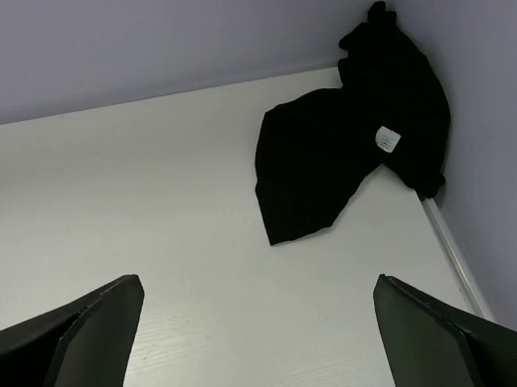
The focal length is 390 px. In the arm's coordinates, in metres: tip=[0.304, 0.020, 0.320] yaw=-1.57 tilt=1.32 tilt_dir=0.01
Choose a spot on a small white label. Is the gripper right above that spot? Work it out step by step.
Small white label: at (388, 139)
Going straight down, the gripper lands at: (266, 379)
Offset right in the picture ≈ 0.170 m
Offset up in the picture ≈ 0.304 m
Picture right, in the arm's axes = (cos(yaw), sin(yaw)) = (cos(-1.57), sin(-1.57)) = (0.001, -1.000)
Picture up, in the arm's axes = (-sin(yaw), cos(yaw)) = (1.000, 0.001)
Move = offset right × picture right + offset up × picture up = 0.170 × (0.001, -1.000) + 0.304 × (1.000, 0.001) = (0.304, -0.170) m
Target = tip + move = (0.304, 0.020) + (0.304, -0.170) = (0.608, -0.150) m
Distance to move = √(0.304² + (-0.170)²) = 0.348 m
Lined up (within 0.02 m)? 0.348 ≥ 0.02, so no
